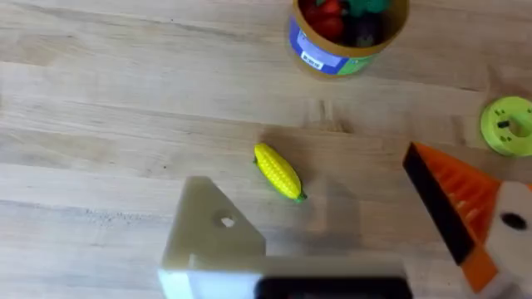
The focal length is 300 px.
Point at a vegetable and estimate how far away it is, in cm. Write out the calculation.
Position in the image: (276, 169)
Endpoints: (255, 145), (303, 199)
Size in pixels = sqrt((303 - 255)**2 + (199 - 145)**2) = 72 px
True size ~ 9.4 cm
Distance = focal length * true size / size in pixels = 300 * 9.4 / 72 = 39.2 cm
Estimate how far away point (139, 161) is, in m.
0.407
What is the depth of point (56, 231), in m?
0.374
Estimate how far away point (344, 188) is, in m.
0.418
